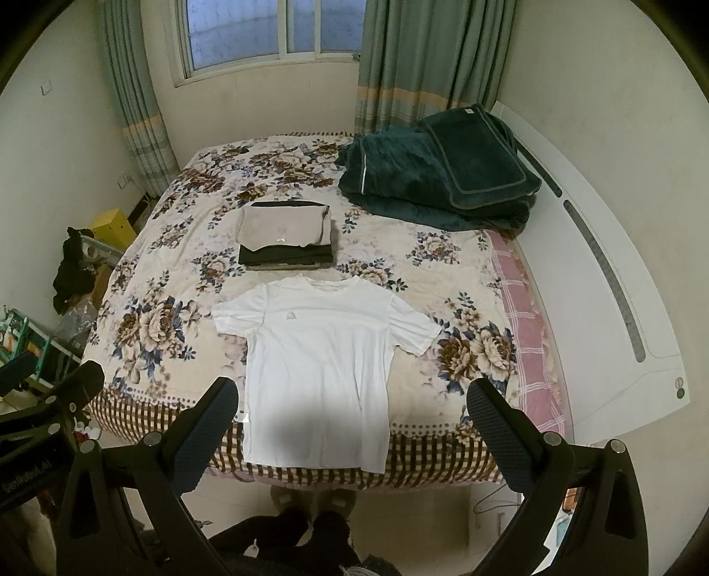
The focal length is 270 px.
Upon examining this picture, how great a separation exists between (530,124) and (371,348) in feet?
4.033

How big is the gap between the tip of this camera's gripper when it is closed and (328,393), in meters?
0.577

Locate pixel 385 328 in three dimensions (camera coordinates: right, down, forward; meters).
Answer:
(0.109, 0.063, 0.783)

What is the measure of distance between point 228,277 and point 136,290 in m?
0.434

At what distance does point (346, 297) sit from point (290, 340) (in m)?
0.214

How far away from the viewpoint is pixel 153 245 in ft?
3.088

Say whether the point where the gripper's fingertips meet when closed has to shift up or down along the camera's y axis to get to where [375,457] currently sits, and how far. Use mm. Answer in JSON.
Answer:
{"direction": "down", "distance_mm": 334}

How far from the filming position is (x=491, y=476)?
0.574 m

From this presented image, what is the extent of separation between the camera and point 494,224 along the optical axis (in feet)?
3.159

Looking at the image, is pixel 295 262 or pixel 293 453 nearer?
pixel 293 453

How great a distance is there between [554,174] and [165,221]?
1.691 metres

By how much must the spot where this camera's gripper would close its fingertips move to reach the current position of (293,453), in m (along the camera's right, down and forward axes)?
(-0.140, 0.334, 0.472)

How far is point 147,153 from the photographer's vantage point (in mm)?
1388

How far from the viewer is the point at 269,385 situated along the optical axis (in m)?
0.682

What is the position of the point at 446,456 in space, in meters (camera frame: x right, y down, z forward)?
(0.257, 0.391, 0.596)

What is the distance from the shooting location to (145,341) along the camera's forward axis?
73.4 centimetres

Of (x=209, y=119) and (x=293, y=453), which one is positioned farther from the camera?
(x=209, y=119)

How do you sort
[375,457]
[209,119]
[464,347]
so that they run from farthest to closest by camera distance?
[209,119], [464,347], [375,457]

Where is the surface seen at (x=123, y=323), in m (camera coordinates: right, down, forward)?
(-0.846, 0.063, 0.762)

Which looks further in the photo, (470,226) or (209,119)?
(209,119)

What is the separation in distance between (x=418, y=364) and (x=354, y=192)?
71.4 cm

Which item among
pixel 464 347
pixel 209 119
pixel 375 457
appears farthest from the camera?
pixel 209 119

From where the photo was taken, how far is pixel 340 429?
2.053 ft

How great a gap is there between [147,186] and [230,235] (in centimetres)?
160.4

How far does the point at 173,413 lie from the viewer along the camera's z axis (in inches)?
24.77

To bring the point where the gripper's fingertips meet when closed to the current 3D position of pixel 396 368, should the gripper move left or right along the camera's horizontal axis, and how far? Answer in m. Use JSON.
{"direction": "right", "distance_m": 0.130}

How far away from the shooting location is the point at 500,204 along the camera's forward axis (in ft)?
2.822
